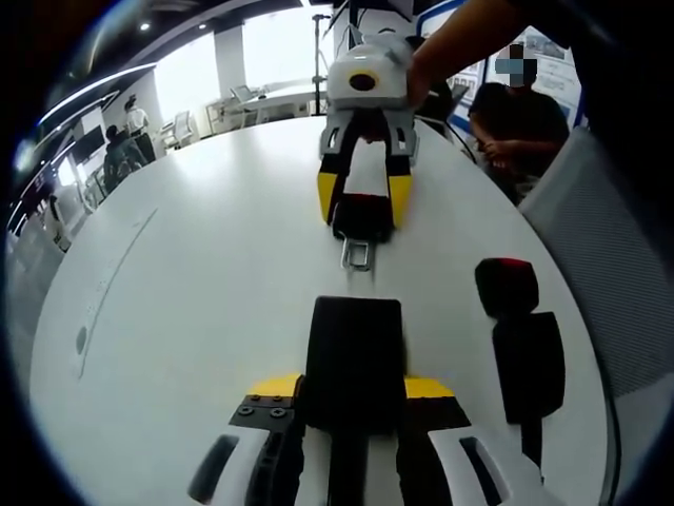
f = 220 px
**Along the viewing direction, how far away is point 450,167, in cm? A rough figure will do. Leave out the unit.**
31

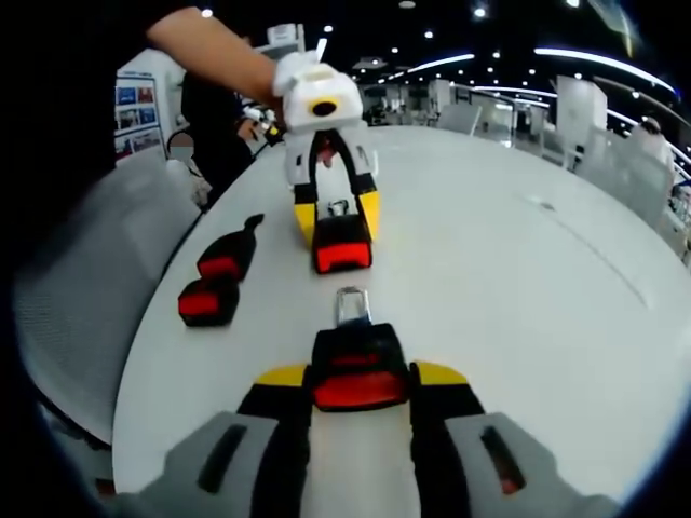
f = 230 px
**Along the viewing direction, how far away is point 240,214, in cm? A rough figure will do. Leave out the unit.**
35

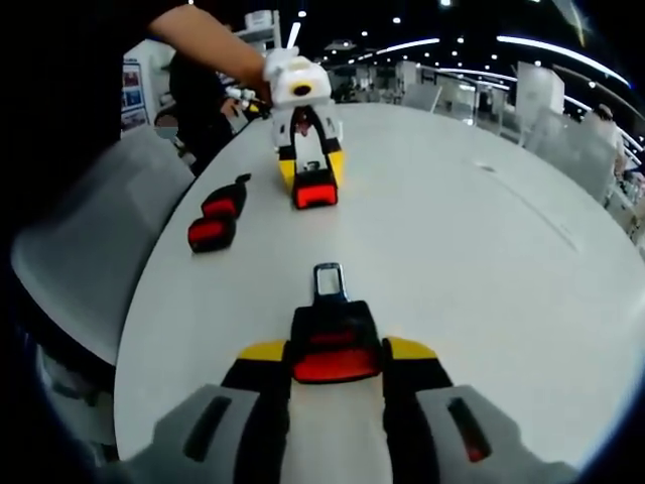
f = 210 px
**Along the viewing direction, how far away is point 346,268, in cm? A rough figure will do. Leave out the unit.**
18

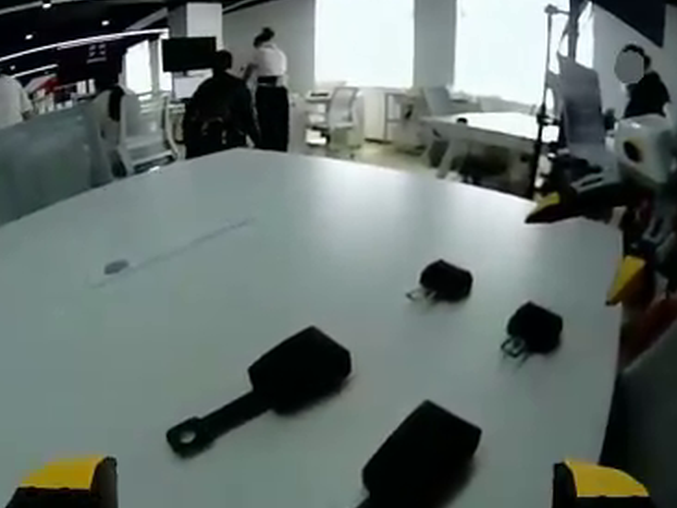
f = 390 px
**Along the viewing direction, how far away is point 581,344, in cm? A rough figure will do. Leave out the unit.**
34

